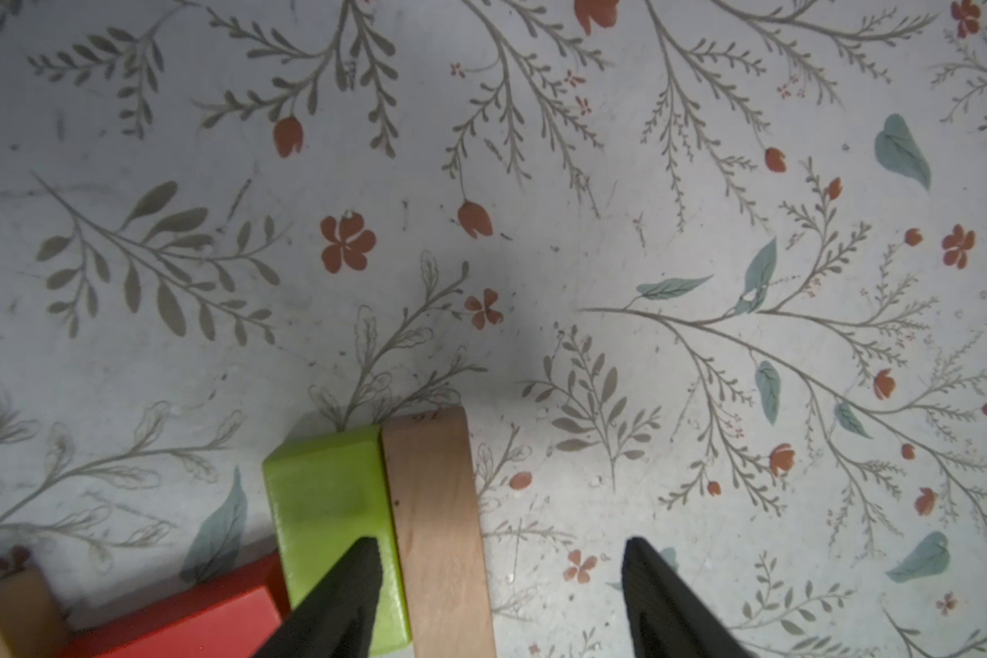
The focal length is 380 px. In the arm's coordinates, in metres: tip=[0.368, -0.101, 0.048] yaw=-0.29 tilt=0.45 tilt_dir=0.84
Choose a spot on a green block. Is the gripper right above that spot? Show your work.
Green block: at (323, 475)
Going straight down, the gripper lands at: (485, 513)
Error right in the image ≈ -0.046 m
Error up in the image ≈ 0.014 m
Image right, in the arm's axes = (cos(yaw), sin(yaw)) = (cos(-0.29), sin(-0.29)) = (0.958, -0.286)
Image up, in the arm's axes = (-sin(yaw), cos(yaw)) = (0.286, 0.958)
Move = error right * image right + error up * image up = -0.046 * (0.958, -0.286) + 0.014 * (0.286, 0.958) = (-0.040, 0.027) m
Goal = tip + move = (0.368, -0.101) + (-0.040, 0.027) = (0.328, -0.074) m
Length of the move = sqrt((-0.040)^2 + 0.027^2) = 0.048 m
Lined up (within 0.02 m)? 0.048 >= 0.02, so no
